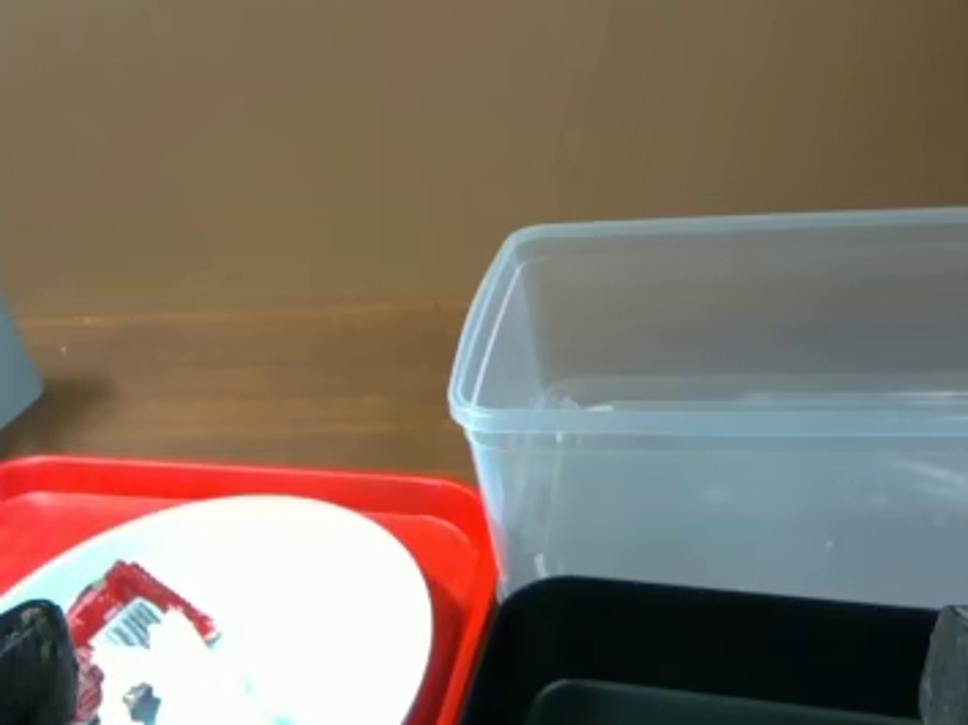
Q1. Along the tool's pointing axis, how far past the tip is the plate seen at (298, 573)?
A1. 22.4 cm ahead.

Q2. Give the horizontal offset in the image from the fingertips to the black tray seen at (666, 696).
A2. 5.8 cm to the right, more or less.

Q3. In which direction and by how much should the end effector translate sideways to align with the plate?
A3. Close to 8.6 cm to the left.

Q4. What's the approach distance from the fingertips to the black tray?
A4. Looks like 15.5 cm.

